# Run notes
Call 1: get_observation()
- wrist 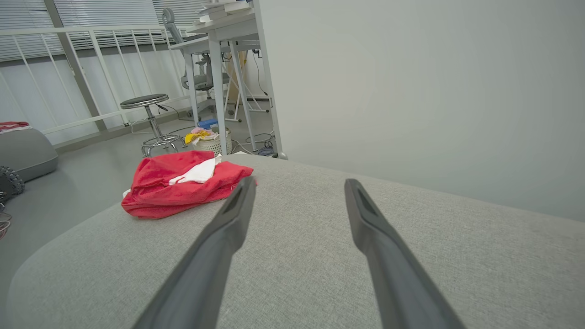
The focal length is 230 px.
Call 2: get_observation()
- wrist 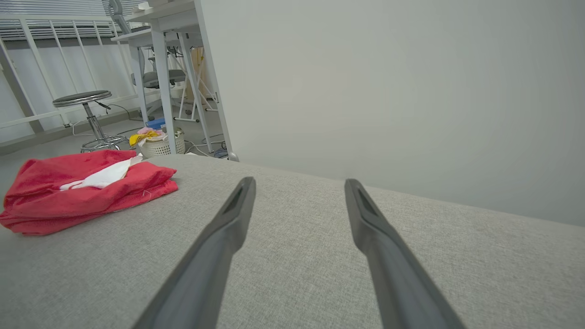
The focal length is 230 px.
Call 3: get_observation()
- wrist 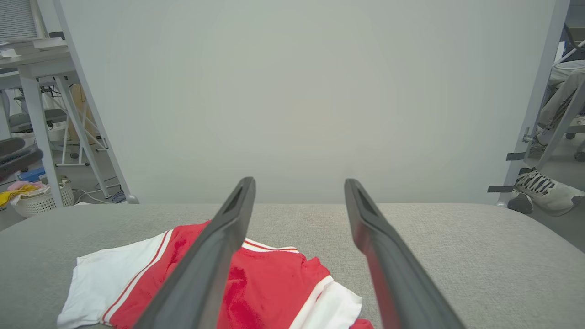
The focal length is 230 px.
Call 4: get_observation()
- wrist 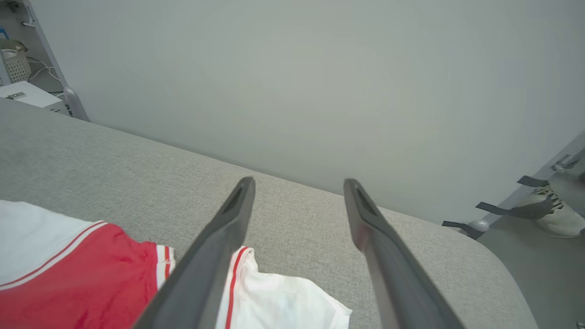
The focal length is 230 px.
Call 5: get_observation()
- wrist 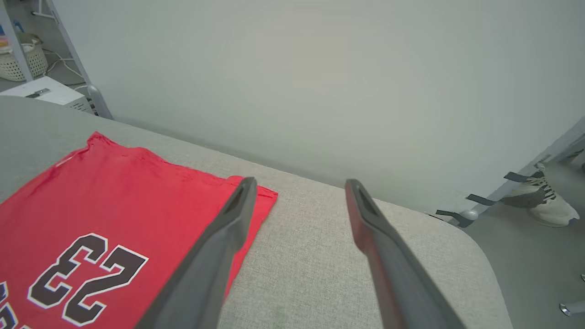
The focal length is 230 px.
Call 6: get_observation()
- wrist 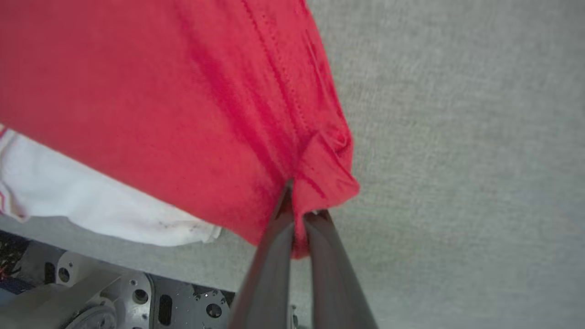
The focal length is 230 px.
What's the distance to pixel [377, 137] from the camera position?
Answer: 0.112 meters
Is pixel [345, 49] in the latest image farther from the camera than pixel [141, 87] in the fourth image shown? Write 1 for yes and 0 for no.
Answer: 0
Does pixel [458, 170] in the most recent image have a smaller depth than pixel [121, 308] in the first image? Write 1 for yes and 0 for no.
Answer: 1
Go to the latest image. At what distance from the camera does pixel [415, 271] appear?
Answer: 0.123 meters
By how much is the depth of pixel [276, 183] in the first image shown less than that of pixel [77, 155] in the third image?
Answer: 1.789 meters
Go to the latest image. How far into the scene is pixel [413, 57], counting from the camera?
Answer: 0.102 meters
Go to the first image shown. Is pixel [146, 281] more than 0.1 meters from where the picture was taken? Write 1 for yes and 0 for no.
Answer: 1
